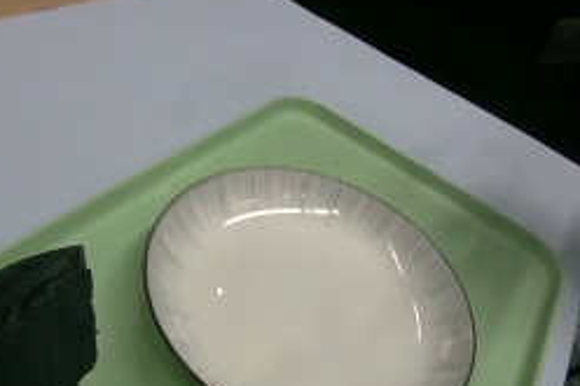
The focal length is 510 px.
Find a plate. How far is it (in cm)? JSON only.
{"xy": [307, 300], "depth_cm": 30.2}
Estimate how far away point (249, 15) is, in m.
0.554
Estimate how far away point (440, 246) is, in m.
0.375
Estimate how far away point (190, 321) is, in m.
0.259
